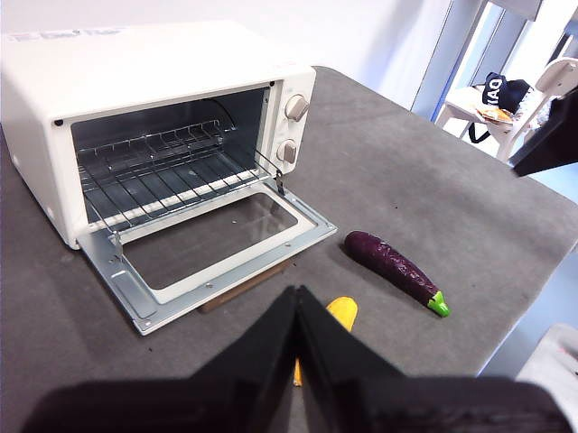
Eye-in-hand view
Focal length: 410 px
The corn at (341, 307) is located 36.7cm from the end effector's fingertips.
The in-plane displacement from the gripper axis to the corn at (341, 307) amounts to 5.3cm to the right and 19.5cm down.
